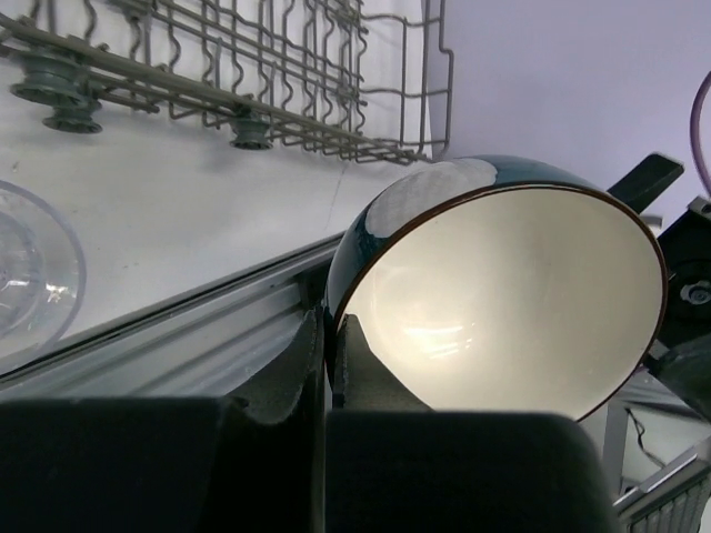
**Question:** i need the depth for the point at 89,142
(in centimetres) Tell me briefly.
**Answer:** The point at 89,142 is at a depth of 28.4 cm.

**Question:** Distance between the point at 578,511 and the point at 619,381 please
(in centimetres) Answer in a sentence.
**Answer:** From the point at 578,511 to the point at 619,381 it is 14.9 cm.

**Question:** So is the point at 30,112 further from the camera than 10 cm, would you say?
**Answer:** yes

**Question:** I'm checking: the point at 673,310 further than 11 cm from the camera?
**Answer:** yes

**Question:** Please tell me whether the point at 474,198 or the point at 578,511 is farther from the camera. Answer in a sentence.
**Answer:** Between the point at 474,198 and the point at 578,511, the more distant from the lens is the point at 474,198.

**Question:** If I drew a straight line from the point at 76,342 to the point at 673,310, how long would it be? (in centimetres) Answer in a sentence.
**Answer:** The distance of the point at 76,342 from the point at 673,310 is about 37.2 cm.

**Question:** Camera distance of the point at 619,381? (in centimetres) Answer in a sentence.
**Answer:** From where the picture was taken, the point at 619,381 is about 15.3 cm away.

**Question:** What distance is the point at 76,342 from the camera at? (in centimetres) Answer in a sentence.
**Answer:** The point at 76,342 has a depth from the camera of 28.6 cm.

